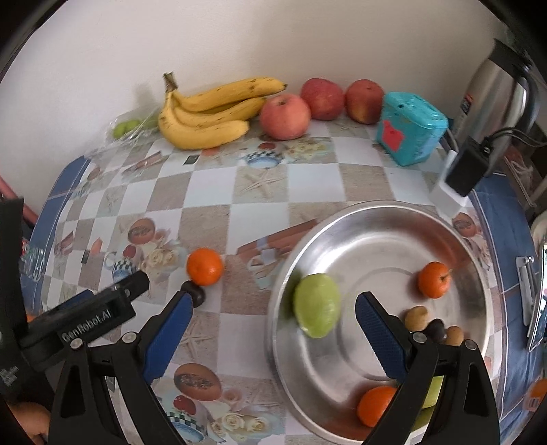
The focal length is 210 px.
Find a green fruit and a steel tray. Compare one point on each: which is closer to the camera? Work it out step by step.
Green fruit: pixel (317, 310), depth ≈ 15.2 cm
Steel tray: pixel (376, 240), depth ≈ 19.8 cm
Depths: 15.2 < 19.8
Closer: green fruit
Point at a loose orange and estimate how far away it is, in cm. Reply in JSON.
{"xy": [204, 266], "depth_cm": 18.2}
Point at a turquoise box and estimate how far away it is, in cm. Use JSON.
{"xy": [410, 134], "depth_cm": 19.7}
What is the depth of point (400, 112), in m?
0.189
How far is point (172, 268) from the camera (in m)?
0.216
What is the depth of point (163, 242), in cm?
23.3
